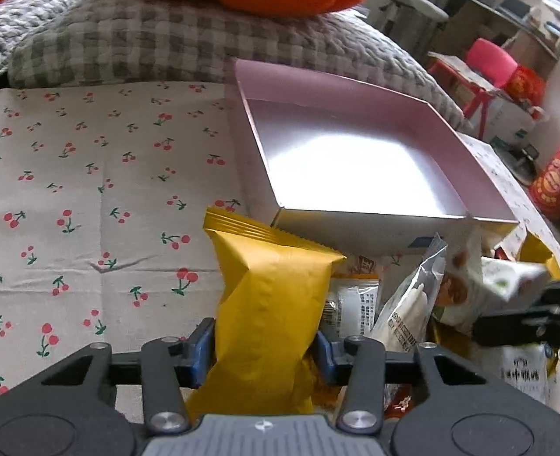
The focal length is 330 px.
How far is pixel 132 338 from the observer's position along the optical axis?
148mm

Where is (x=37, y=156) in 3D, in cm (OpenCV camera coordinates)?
(-19.1, -6.1, 20.2)

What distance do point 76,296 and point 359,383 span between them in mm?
153

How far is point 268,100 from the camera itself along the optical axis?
1.048ft

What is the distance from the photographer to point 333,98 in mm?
334

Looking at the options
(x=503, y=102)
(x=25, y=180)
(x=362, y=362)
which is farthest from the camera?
(x=503, y=102)

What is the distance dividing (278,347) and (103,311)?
10.1 centimetres

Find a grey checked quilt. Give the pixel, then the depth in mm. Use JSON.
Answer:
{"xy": [177, 34], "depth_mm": 281}

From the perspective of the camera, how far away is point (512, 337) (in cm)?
13.9

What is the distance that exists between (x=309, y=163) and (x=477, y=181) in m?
0.19

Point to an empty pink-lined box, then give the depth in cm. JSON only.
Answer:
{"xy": [352, 231], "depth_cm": 19.3}

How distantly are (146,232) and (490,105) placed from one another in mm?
1752

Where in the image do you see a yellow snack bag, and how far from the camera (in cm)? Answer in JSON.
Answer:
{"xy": [270, 301], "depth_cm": 11.9}

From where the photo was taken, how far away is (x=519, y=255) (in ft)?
0.83

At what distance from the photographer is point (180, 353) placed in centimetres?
9.6

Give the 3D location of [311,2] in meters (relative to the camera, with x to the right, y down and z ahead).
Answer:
(0.038, -0.249, 0.297)

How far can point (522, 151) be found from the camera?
135.3 centimetres

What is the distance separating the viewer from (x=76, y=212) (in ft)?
0.60

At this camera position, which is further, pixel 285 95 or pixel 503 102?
pixel 503 102

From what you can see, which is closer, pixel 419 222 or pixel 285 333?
pixel 285 333
